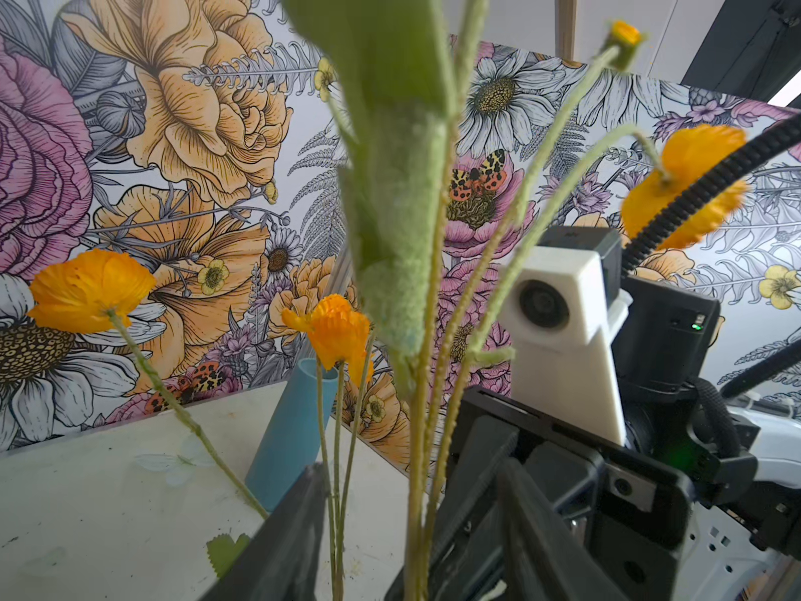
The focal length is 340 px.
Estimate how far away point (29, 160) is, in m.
0.377
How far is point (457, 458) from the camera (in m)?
0.146
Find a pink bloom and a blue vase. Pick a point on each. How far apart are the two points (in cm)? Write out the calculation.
Pink bloom: at (16, 134), depth ≈ 36.2 cm
Blue vase: at (287, 452), depth ≈ 51.9 cm
Offset in the image plane ≈ 45.5 cm
Depth offset = 51.9 - 36.2 = 15.7 cm
Straight-line distance = √(offset in the image plane² + depth offset²) = √(45.5² + 15.7²) = 48.1 cm
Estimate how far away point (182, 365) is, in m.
0.646
